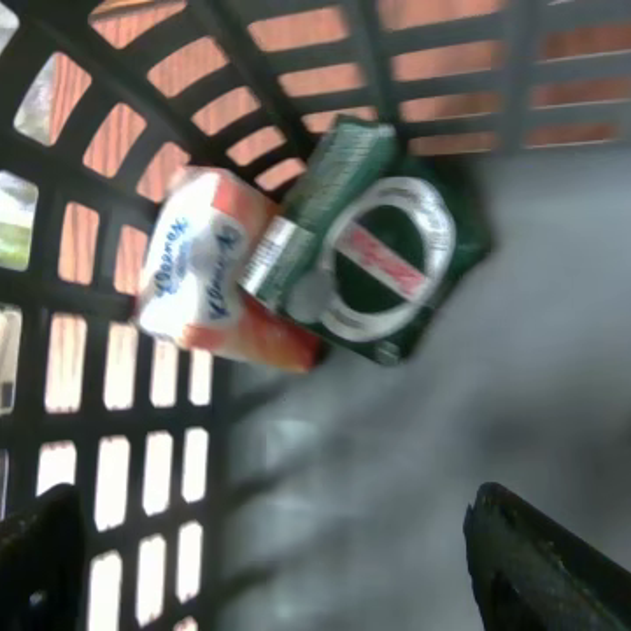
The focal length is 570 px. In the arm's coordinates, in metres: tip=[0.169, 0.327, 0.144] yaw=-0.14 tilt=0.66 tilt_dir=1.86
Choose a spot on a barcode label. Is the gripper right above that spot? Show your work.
Barcode label: at (279, 230)
Going straight down, the gripper lands at: (370, 450)
Error right in the image ≈ -0.018 m
Error up in the image ≈ 0.070 m
Image right, in the arm's axes = (cos(yaw), sin(yaw)) = (cos(-0.14), sin(-0.14)) = (0.990, -0.140)
Image up, in the arm's axes = (-sin(yaw), cos(yaw)) = (0.140, 0.990)
Move = error right × image right + error up × image up = -0.018 × (0.990, -0.140) + 0.070 × (0.140, 0.990) = (-0.008, 0.072) m
New position = tip + move = (0.169, 0.327) + (-0.008, 0.072) = (0.161, 0.399) m
Distance to move = √((-0.008)² + 0.072²) = 0.072 m
Lined up (within 0.02 m)? 0.072 ≥ 0.02, so no
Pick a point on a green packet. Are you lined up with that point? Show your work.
Green packet: at (377, 235)
Going straight down, the gripper lands at: (370, 450)
Error right in the image ≈ 0.010 m
Error up in the image ≈ 0.070 m
Image right, in the arm's axes = (cos(yaw), sin(yaw)) = (cos(-0.14), sin(-0.14)) = (0.990, -0.140)
Image up, in the arm's axes = (-sin(yaw), cos(yaw)) = (0.140, 0.990)
Move = error right × image right + error up × image up = 0.010 × (0.990, -0.140) + 0.070 × (0.140, 0.990) = (0.020, 0.068) m
New position = tip + move = (0.169, 0.327) + (0.020, 0.068) = (0.189, 0.395) m
Distance to move = √(0.020² + 0.068²) = 0.071 m
Lined up (within 0.02 m)? 0.071 ≥ 0.02, so no
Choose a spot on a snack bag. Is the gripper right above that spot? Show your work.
Snack bag: at (198, 312)
Going straight down, the gripper lands at: (370, 450)
Error right in the image ≈ -0.040 m
Error up in the image ≈ 0.044 m
Image right, in the arm's axes = (cos(yaw), sin(yaw)) = (cos(-0.14), sin(-0.14)) = (0.990, -0.140)
Image up, in the arm's axes = (-sin(yaw), cos(yaw)) = (0.140, 0.990)
Move = error right × image right + error up × image up = -0.040 × (0.990, -0.140) + 0.044 × (0.140, 0.990) = (-0.033, 0.049) m
New position = tip + move = (0.169, 0.327) + (-0.033, 0.049) = (0.136, 0.376) m
Distance to move = √((-0.033)² + 0.049²) = 0.059 m
Lined up (within 0.02 m)? 0.059 ≥ 0.02, so no
